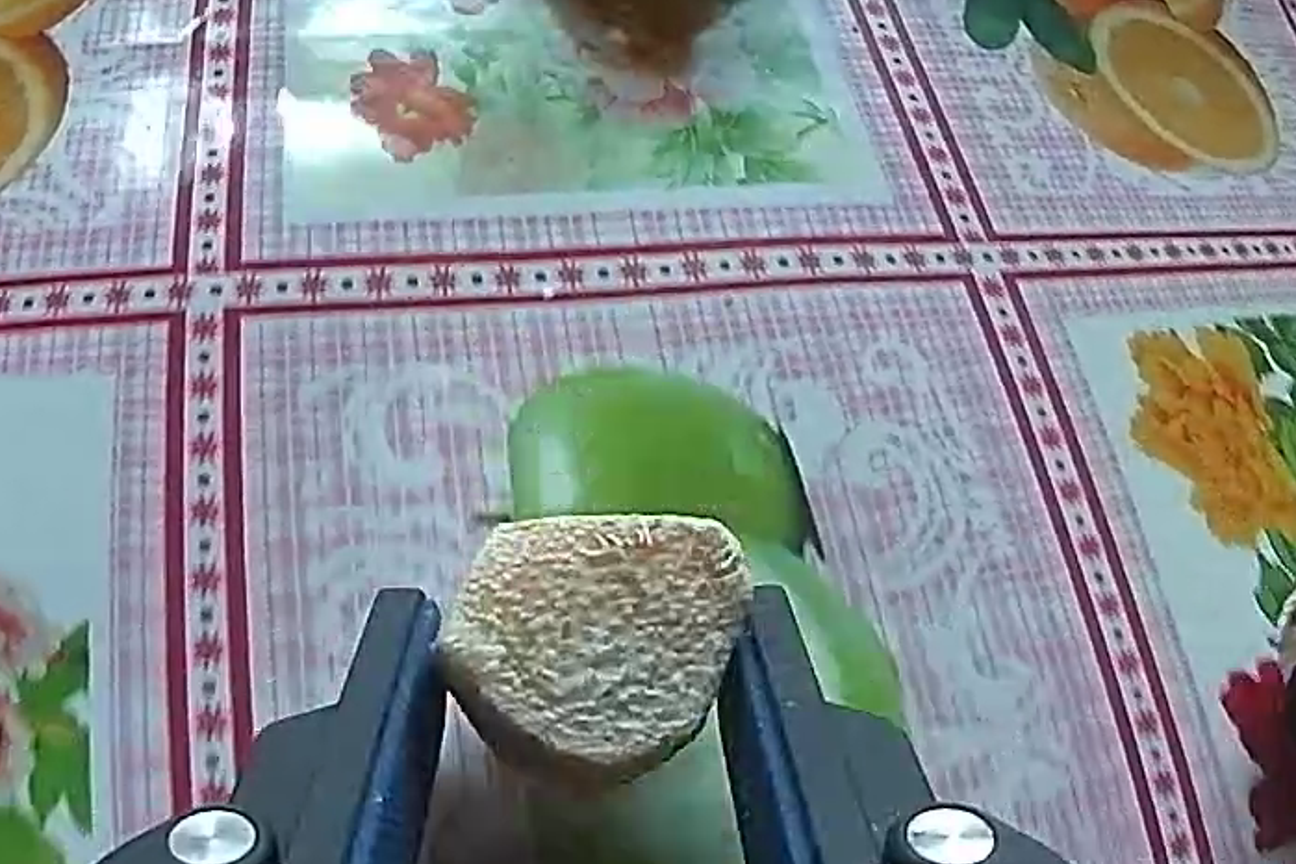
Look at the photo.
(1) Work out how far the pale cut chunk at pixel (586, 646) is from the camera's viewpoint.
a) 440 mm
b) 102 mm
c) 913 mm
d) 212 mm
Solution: b
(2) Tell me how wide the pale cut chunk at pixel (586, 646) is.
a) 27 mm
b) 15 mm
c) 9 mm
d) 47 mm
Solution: a
